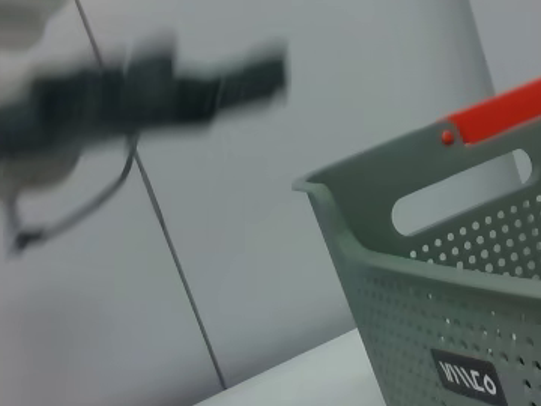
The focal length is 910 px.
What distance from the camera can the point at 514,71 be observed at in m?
0.82

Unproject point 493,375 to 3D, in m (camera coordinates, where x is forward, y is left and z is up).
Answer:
(0.384, -0.095, -0.074)

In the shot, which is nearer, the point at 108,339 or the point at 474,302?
the point at 474,302

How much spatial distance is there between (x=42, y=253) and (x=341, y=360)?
0.900ft

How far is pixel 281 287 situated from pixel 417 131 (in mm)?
316

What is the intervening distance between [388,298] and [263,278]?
1.307 ft

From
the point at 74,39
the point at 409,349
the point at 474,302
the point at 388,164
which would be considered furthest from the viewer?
the point at 74,39

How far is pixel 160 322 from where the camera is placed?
32.50 inches

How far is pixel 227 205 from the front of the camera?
83.7cm

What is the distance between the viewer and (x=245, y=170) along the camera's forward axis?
33.10 inches

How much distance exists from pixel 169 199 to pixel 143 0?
17.3 centimetres

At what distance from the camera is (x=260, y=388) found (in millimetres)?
800

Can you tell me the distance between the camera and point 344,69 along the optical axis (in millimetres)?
864

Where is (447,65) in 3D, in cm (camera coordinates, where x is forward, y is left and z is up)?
(89.8, -17.4, 13.6)

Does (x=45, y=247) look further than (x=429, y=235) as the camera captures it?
Yes

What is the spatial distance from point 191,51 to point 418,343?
0.45 m

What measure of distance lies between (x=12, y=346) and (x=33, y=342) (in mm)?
17

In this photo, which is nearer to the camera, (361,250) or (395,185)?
(361,250)

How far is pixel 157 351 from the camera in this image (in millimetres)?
827

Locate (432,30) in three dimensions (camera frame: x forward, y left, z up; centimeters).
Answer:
(88.9, -15.7, 16.8)

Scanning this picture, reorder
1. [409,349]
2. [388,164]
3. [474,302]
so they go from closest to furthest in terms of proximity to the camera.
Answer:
[474,302]
[409,349]
[388,164]

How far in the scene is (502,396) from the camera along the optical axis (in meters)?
0.39

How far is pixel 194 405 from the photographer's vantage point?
81.7 cm
